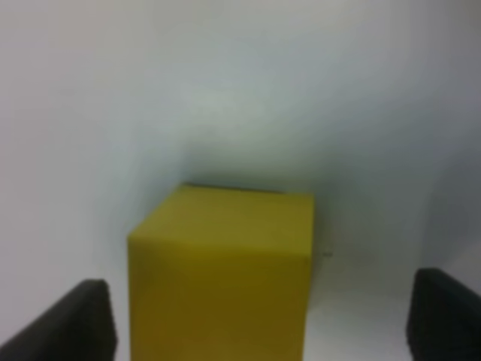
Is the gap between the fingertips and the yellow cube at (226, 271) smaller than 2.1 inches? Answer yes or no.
yes
